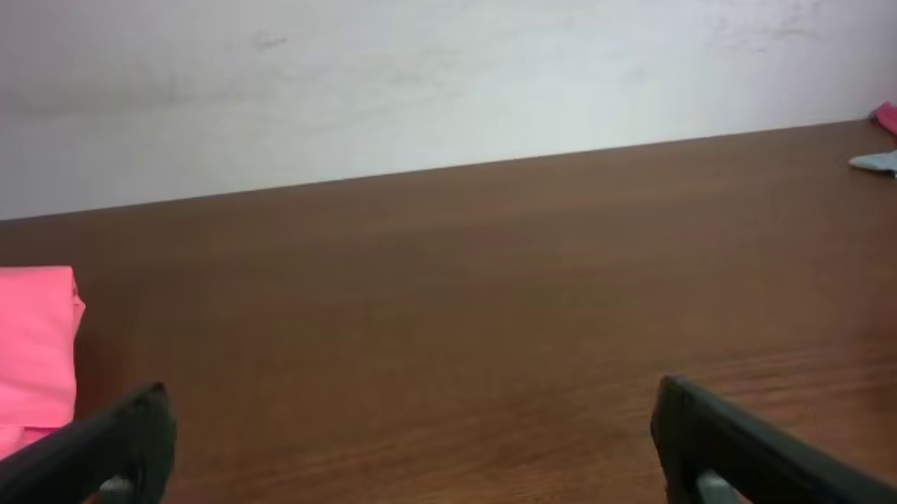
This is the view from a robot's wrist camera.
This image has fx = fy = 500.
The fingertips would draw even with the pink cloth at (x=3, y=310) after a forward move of 0.194 m.
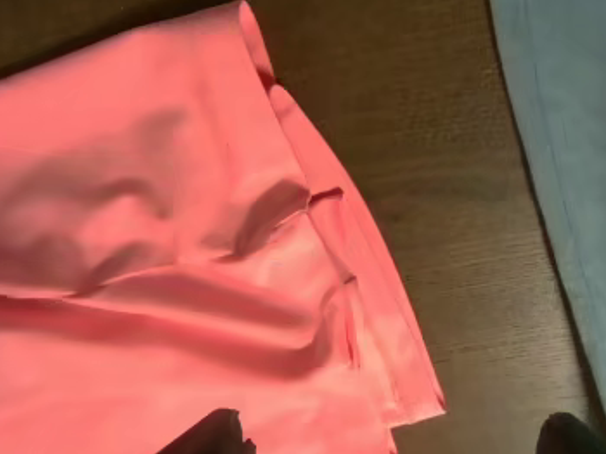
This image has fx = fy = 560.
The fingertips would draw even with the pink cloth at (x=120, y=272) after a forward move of 0.147 m.
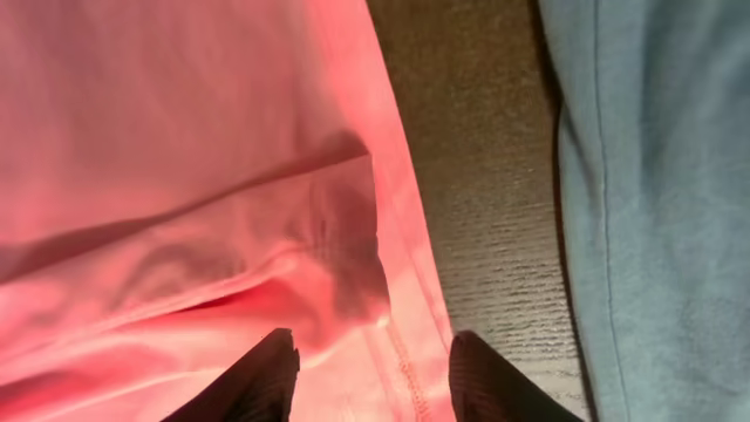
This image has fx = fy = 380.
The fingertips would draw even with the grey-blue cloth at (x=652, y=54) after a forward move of 0.053 m.
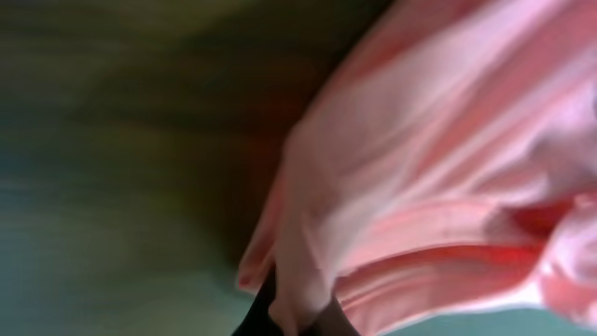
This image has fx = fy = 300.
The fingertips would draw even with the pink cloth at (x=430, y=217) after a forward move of 0.039 m.
